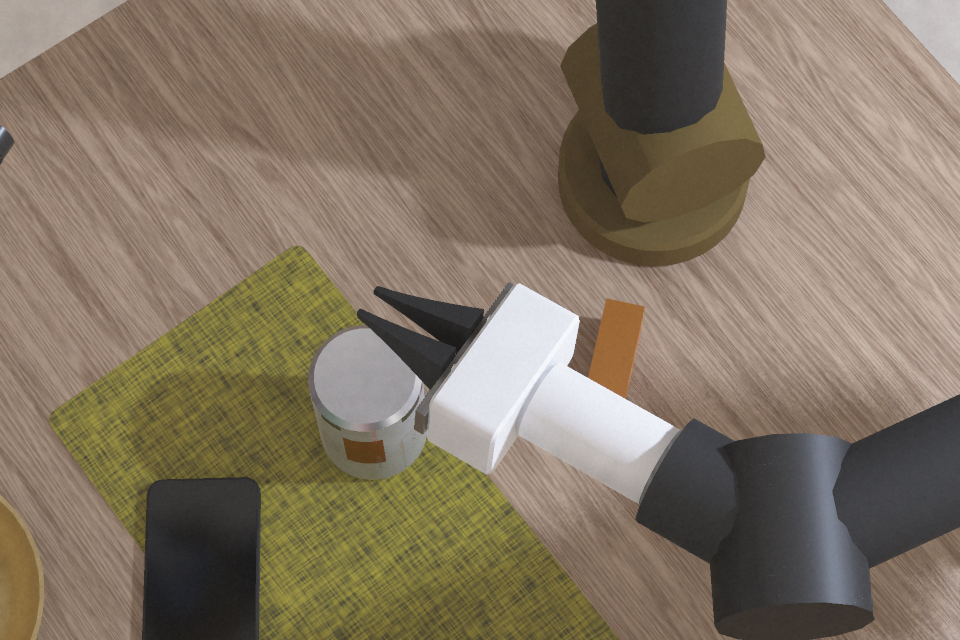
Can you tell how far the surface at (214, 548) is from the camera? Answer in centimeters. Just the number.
149
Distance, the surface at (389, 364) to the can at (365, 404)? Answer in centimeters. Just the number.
3
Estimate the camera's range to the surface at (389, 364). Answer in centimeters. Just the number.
143
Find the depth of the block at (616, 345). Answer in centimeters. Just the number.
151
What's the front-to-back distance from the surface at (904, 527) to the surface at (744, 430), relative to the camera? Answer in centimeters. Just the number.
45
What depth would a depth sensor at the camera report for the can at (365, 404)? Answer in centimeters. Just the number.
142
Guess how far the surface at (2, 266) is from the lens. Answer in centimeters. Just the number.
158
